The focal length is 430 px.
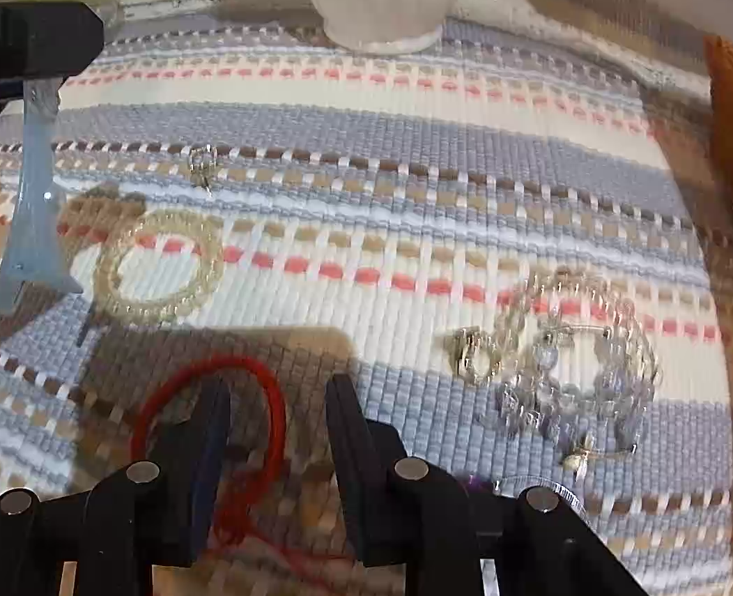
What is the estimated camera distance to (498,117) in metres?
0.198

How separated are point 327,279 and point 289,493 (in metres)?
0.074

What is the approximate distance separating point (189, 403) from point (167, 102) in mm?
173

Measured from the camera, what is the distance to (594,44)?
9.33 inches

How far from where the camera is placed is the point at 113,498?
6.2cm

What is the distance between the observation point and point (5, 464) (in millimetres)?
108

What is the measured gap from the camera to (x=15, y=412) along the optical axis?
11.9cm

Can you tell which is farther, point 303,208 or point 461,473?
point 303,208

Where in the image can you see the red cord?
(274,394)

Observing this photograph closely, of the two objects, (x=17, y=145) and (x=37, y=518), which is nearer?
(x=37, y=518)

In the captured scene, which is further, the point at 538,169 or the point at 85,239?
the point at 538,169

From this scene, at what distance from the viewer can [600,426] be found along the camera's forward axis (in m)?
0.127

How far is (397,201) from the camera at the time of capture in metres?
0.169

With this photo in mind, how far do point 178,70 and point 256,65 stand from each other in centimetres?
5.2

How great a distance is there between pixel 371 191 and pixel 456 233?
1.51 inches

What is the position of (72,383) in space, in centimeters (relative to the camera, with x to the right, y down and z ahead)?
(-10.5, 3.3, 12.7)

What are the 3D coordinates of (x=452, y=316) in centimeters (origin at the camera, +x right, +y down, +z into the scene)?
(3.0, 0.7, 14.6)

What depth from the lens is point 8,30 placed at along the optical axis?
0.049 m
